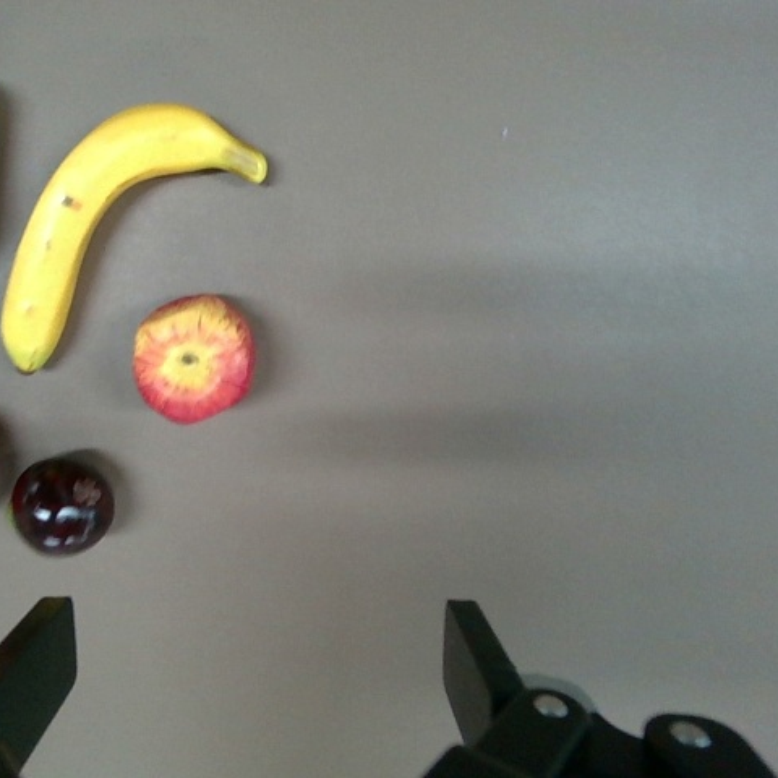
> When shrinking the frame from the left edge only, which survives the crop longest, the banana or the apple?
The apple
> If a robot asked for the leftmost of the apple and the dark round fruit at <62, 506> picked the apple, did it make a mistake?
Yes
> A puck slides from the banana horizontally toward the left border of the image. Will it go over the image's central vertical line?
No
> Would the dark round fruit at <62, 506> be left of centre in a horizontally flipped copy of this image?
No
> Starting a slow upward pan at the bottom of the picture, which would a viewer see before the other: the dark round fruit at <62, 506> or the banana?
The dark round fruit
